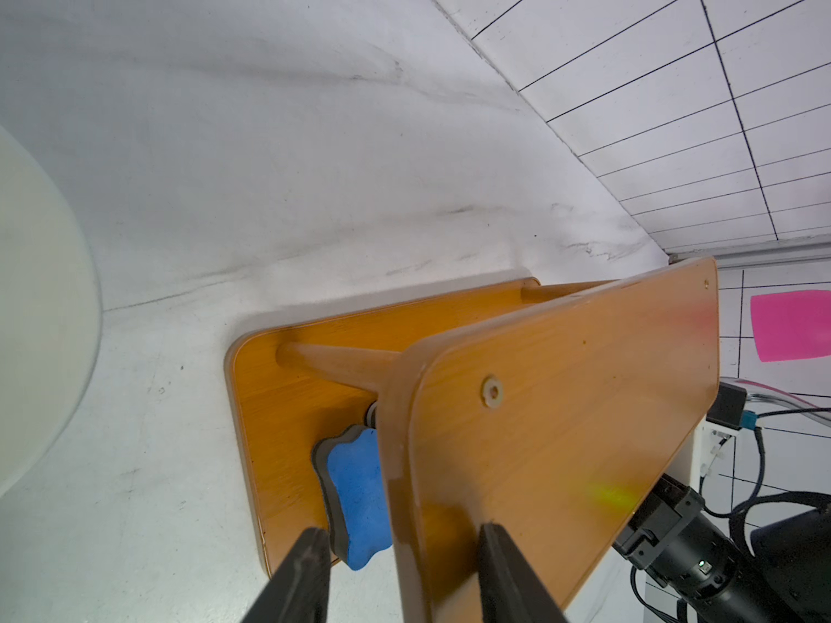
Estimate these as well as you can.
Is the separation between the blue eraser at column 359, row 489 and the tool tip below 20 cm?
yes
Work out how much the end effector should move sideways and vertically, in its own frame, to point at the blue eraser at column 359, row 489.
1.8 cm to the left; 7.8 cm down
